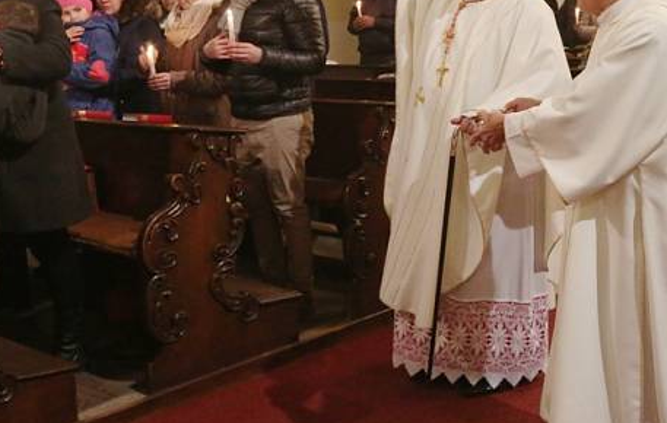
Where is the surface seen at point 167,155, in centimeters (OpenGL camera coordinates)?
(-67, 23, -436)

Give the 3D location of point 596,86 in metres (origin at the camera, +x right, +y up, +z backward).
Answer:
(0.73, 0.35, -2.92)

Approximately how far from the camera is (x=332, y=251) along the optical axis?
6461mm

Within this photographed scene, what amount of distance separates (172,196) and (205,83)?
77cm

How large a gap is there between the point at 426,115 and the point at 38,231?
1473 mm

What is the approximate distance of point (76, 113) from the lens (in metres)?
5.13

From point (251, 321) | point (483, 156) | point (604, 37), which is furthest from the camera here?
point (251, 321)

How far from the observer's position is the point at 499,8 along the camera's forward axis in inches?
153

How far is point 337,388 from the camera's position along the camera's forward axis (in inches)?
167

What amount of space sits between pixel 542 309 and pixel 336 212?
1660 mm

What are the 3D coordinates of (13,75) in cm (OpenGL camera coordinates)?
(-109, 47, -368)

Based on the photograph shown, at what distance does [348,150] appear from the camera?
5.49 meters

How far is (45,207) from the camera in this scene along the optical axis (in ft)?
12.8

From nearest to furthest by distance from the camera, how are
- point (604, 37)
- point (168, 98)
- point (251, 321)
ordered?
point (604, 37)
point (251, 321)
point (168, 98)

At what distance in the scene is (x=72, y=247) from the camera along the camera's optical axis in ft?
13.8

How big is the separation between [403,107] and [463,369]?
1029 millimetres

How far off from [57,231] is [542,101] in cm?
189

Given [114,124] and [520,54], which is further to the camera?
[114,124]

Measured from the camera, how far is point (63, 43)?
12.6ft

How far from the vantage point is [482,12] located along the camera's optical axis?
3.90 metres

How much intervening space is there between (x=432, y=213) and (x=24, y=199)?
1469mm

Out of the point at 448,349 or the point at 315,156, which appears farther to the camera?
the point at 315,156

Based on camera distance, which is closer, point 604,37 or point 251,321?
point 604,37
